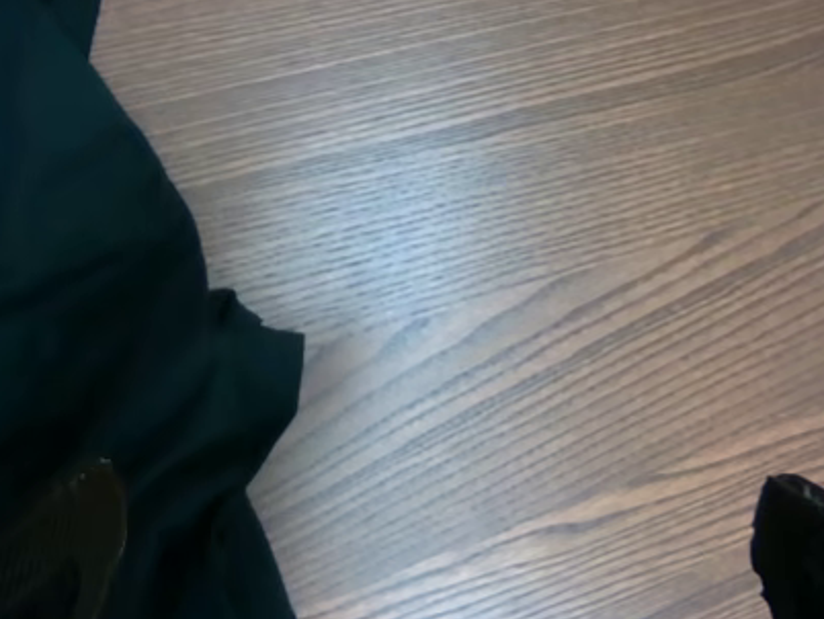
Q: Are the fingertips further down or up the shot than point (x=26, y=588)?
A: up
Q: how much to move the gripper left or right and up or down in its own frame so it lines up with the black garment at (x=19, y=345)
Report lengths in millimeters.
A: 181 mm to the left / 84 mm down
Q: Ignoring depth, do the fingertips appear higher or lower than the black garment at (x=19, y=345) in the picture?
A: lower
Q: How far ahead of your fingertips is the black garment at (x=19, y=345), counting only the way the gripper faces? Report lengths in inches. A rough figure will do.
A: 7 in
